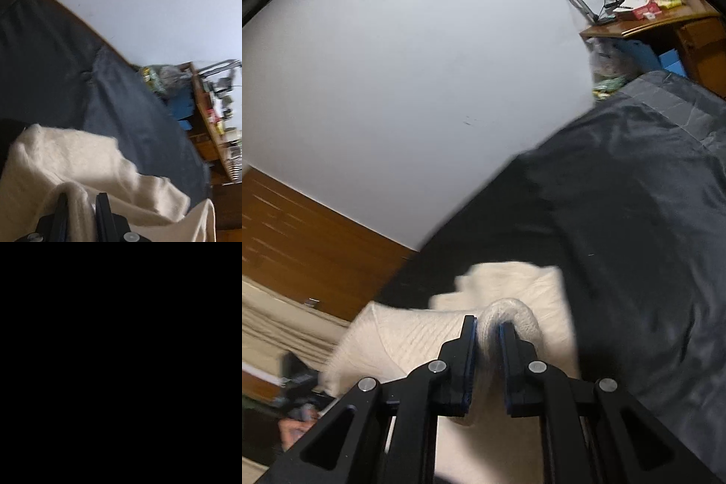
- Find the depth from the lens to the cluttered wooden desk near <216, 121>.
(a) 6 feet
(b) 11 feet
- (a) 6 feet
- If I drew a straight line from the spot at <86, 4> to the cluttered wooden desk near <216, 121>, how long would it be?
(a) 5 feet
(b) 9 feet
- (a) 5 feet
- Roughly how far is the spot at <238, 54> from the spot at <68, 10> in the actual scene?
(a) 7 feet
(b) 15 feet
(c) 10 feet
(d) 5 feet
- (d) 5 feet
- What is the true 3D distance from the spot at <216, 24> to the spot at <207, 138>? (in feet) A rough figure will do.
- 3 feet
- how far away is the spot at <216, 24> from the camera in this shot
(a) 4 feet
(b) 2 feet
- (a) 4 feet
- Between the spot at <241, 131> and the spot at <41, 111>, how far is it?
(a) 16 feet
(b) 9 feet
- (b) 9 feet
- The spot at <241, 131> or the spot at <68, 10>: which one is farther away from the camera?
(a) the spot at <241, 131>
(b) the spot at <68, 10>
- (a) the spot at <241, 131>
